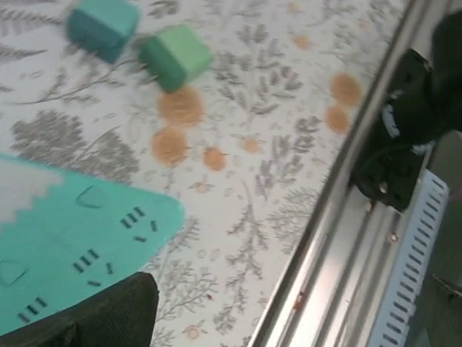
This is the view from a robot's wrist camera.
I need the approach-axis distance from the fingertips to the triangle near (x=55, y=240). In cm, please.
8.6 centimetres.
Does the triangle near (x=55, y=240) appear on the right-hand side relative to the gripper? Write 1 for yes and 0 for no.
0
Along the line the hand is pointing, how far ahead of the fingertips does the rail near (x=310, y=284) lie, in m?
0.129 metres.
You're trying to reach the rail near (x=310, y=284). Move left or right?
Right.
